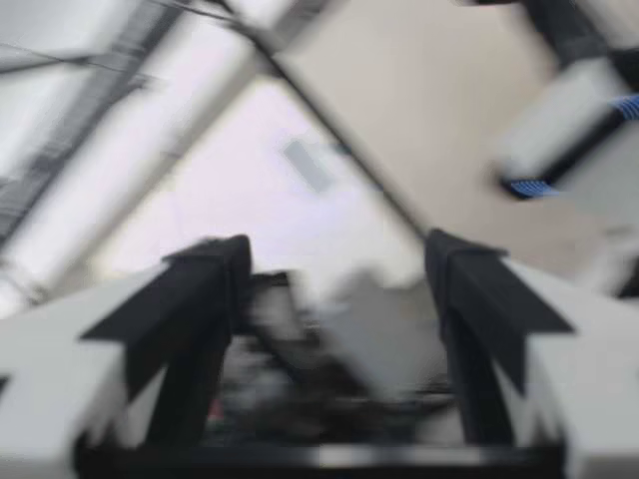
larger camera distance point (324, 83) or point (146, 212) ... Point (146, 212)
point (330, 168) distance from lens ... 5.0 ft
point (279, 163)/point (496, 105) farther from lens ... Point (279, 163)
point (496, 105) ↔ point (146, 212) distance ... 3.1 ft
